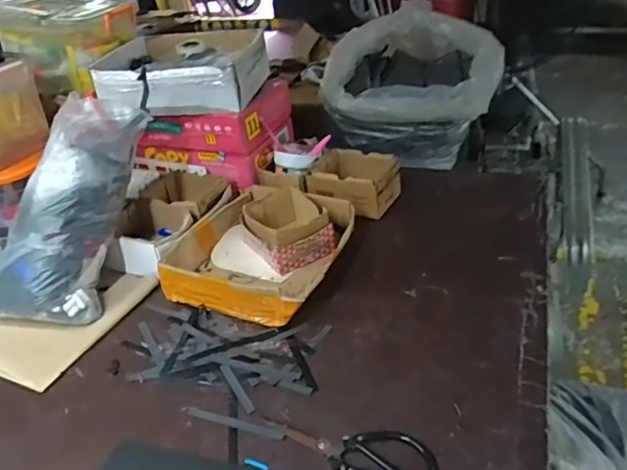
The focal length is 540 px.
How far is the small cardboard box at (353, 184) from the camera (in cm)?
111.1
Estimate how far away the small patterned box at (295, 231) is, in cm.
99.6
